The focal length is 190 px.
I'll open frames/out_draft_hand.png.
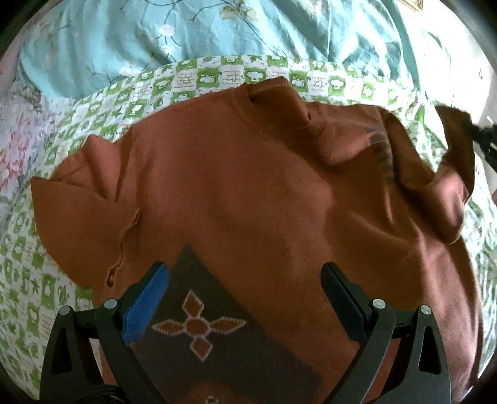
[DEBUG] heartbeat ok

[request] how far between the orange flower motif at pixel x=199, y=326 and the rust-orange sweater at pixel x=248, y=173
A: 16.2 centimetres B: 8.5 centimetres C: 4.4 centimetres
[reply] A
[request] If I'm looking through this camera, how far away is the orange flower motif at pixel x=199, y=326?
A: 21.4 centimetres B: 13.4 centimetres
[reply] B
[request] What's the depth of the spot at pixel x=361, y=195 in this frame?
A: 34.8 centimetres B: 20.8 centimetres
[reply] B
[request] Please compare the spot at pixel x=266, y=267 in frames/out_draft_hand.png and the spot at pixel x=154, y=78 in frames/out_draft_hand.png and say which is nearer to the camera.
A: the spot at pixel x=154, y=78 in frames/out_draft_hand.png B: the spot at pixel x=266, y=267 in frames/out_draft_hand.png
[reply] B
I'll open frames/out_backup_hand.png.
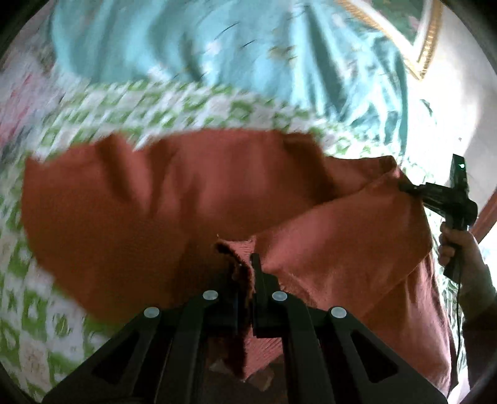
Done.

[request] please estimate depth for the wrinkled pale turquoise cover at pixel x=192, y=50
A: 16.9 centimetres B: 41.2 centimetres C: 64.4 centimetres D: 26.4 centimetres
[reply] D
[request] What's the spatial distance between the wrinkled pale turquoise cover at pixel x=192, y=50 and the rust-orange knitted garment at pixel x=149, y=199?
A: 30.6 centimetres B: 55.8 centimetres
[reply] A
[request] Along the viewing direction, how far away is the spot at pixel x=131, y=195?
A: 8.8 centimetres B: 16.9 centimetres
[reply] B
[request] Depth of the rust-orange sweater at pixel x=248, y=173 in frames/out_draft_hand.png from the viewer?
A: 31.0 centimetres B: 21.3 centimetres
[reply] B
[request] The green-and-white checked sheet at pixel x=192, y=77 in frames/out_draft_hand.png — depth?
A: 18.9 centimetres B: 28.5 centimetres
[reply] B
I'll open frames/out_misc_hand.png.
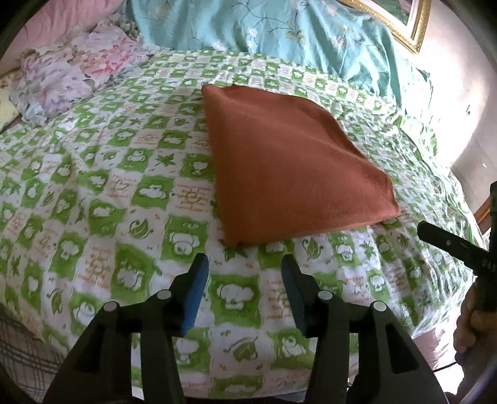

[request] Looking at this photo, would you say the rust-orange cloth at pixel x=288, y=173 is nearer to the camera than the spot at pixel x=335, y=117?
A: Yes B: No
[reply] A
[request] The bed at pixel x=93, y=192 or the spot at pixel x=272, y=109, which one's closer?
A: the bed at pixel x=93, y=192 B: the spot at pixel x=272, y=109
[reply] A
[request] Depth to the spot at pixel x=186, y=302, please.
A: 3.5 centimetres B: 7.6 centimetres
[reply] B
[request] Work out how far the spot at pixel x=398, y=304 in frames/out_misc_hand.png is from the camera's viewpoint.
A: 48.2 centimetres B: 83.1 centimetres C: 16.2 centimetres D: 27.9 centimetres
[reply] C
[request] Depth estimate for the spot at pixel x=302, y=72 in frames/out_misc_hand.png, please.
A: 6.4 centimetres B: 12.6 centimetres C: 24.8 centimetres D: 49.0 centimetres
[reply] D
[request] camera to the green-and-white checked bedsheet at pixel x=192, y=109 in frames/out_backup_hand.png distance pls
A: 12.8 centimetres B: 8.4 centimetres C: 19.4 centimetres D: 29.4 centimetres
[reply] D
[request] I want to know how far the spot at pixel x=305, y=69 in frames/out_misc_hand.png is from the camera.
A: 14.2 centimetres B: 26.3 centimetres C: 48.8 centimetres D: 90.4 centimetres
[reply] C
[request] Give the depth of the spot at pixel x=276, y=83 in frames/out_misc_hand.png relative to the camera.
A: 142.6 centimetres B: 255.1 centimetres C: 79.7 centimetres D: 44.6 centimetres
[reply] D
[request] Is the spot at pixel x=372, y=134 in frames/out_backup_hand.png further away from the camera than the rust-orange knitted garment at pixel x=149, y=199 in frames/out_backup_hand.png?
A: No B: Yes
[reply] B
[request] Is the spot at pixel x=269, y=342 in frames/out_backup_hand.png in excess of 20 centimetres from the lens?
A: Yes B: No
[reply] B
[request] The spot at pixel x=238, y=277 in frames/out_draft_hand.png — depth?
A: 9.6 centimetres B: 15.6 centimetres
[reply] B
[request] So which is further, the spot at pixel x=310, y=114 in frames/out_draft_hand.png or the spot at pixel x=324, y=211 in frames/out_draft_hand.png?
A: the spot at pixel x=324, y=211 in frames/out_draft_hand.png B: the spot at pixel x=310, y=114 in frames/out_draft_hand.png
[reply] B
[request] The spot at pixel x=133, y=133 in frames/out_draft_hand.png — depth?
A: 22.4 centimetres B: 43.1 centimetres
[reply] A
